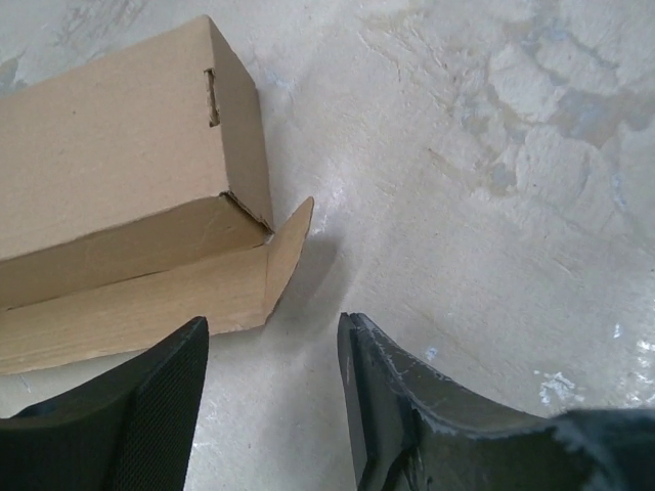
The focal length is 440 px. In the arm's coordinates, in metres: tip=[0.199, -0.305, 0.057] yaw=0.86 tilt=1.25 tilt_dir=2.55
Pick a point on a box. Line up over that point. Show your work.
Box: pixel (78, 220)
Going straight down, the gripper lands at: (316, 343)
Gap right in the image ≈ -0.085 m
Gap up in the image ≈ 0.045 m
Image right, in the arm's axes = (cos(yaw), sin(yaw)) = (cos(0.86), sin(0.86)) = (0.652, 0.758)
Image up, in the arm's axes = (-sin(yaw), cos(yaw)) = (-0.758, 0.652)
Move = gap right × image right + gap up × image up = -0.085 × (0.652, 0.758) + 0.045 × (-0.758, 0.652) = (-0.090, -0.035) m
New position = tip + move = (0.199, -0.305) + (-0.090, -0.035) = (0.109, -0.340) m
Length of the move = √((-0.090)² + (-0.035)²) = 0.097 m
Lined up before moving (within 0.02 m)? 0.097 ≥ 0.02, so no
